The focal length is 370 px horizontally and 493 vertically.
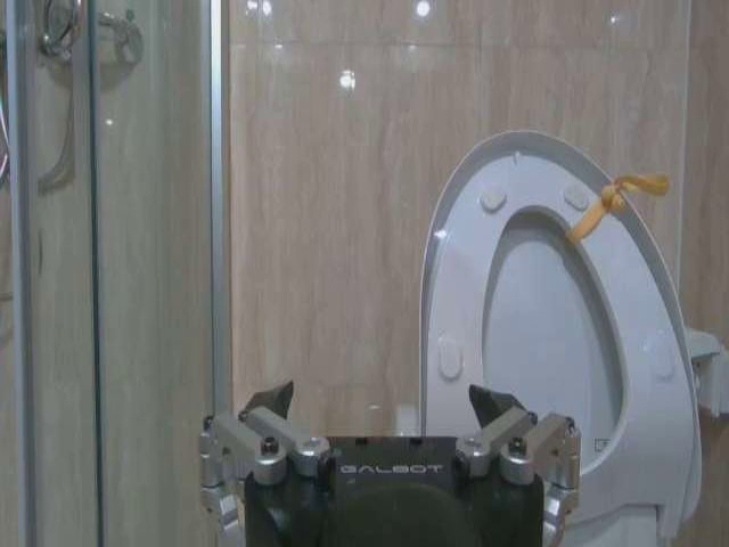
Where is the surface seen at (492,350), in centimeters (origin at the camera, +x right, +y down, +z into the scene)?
(20.4, 9.0, 59.3)

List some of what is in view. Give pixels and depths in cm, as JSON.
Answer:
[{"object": "yellow tag", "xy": [615, 193], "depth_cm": 57.1}, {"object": "raised lid", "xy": [456, 228], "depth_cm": 59.7}]

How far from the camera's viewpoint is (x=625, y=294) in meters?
0.542

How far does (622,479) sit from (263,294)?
72.0cm

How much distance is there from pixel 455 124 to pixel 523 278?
0.376 m

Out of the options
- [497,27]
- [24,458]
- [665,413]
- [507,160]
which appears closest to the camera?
[24,458]

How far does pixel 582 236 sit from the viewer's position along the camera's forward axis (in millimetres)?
570

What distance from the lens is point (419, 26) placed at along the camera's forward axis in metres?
0.847

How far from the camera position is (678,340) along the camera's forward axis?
52.0 centimetres

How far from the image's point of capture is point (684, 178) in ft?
2.831

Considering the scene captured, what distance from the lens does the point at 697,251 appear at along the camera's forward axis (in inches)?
32.57

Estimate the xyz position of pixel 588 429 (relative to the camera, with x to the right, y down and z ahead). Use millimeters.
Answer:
(349, 181, 573)

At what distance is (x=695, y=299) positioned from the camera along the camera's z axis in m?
0.831

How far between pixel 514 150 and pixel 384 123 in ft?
1.072

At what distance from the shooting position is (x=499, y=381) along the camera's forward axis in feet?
1.917

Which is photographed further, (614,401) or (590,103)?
(590,103)

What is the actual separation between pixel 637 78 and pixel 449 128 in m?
0.453

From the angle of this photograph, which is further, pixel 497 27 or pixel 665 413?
pixel 497 27
